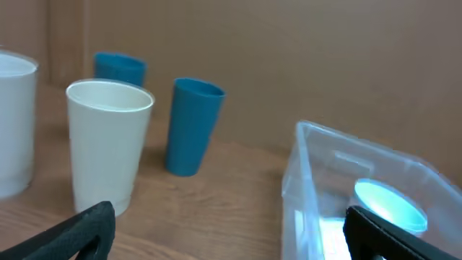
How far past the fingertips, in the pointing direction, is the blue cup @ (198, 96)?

279 mm.

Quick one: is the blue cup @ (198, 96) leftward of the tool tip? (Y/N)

Y.

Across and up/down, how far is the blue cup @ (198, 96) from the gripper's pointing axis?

53 mm to the left, then 41 mm down.

